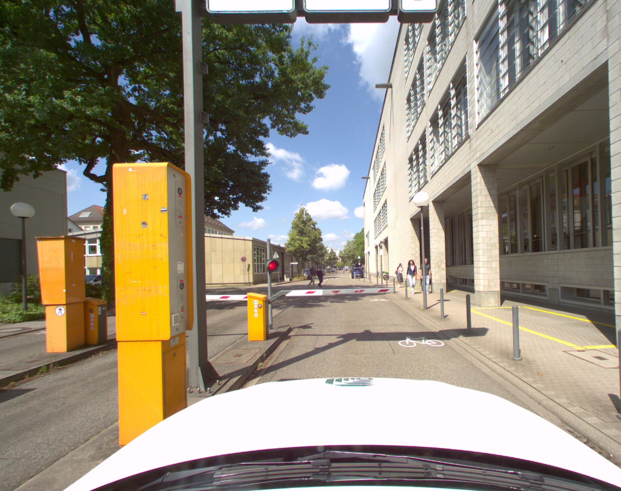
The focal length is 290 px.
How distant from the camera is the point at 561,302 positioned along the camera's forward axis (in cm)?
863

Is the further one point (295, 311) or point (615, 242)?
point (295, 311)

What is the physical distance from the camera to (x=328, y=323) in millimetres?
7776

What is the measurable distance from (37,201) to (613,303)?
25.4m

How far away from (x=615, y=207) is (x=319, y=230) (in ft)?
146

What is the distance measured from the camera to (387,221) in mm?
32958

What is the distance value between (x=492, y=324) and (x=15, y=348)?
10.7 metres

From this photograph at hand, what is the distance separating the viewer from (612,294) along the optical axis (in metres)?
4.25

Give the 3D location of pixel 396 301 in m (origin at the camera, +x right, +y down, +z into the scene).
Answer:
(3.83, 2.42, 12.41)

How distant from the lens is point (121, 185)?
103 inches

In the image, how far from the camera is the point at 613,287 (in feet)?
13.9

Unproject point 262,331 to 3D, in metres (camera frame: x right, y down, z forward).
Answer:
(-0.91, 1.67, 5.80)

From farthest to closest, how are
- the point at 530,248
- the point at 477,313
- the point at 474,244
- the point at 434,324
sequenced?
the point at 530,248
the point at 474,244
the point at 477,313
the point at 434,324

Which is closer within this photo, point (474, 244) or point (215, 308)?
point (474, 244)

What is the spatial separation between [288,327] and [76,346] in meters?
3.92

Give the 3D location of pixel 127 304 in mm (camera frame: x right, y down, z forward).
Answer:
(-1462, 481, 2558)

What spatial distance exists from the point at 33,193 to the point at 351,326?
20.7m

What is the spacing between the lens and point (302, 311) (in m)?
9.88

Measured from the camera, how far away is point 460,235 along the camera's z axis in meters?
19.5

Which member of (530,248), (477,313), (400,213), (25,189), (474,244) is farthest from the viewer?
(400,213)

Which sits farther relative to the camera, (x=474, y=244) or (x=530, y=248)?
(x=530, y=248)

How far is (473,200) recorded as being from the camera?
31.7 feet

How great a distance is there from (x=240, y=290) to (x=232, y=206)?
25.3ft
